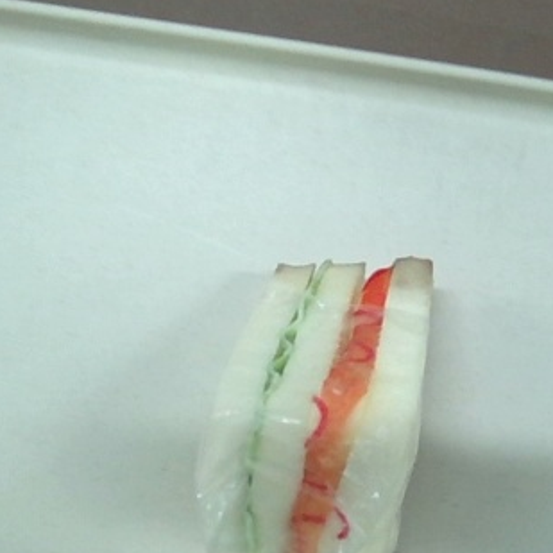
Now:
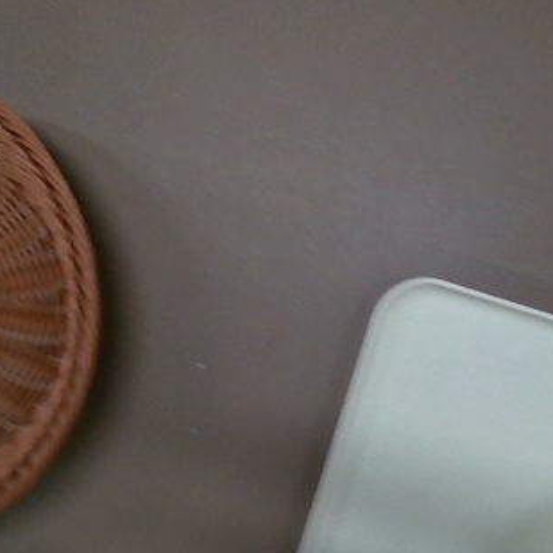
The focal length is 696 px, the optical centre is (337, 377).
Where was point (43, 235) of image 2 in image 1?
out of view
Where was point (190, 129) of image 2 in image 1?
out of view
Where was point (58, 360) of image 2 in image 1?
out of view
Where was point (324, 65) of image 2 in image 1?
out of view
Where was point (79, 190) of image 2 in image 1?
out of view
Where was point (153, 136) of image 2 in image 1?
out of view
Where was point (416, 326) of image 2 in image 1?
out of view
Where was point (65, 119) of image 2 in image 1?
out of view
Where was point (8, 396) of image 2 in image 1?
out of view
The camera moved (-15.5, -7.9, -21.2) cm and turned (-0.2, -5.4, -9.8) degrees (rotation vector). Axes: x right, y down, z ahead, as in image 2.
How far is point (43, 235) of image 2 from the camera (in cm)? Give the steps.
Same point in image 1: out of view, so can't triangulate
Depth by eye ≈ 43.8 cm
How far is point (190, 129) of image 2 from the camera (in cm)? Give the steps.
Same point in image 1: out of view, so can't triangulate
Depth by eye ≈ 44.0 cm
